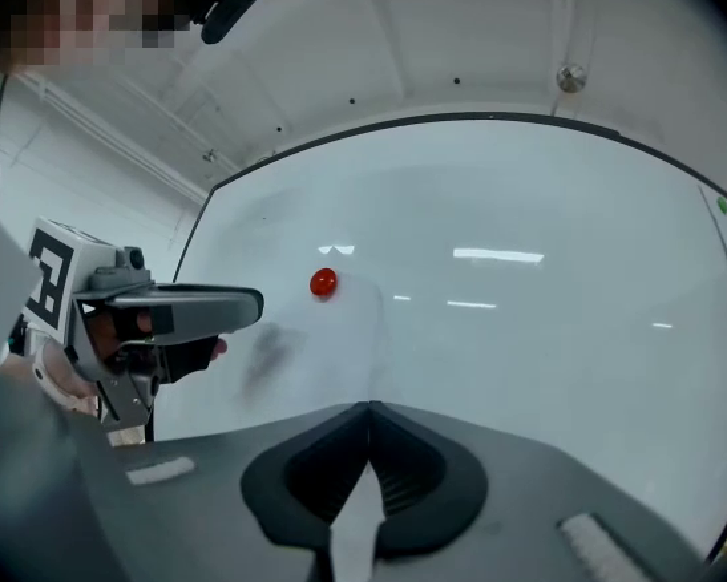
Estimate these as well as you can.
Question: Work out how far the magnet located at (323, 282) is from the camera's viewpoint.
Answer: 19 centimetres

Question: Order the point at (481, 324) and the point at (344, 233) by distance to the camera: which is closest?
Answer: the point at (481, 324)

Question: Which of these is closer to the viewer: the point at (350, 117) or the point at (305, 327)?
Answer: the point at (305, 327)

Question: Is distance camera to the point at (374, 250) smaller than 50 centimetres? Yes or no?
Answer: yes

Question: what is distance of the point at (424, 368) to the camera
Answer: 14 centimetres

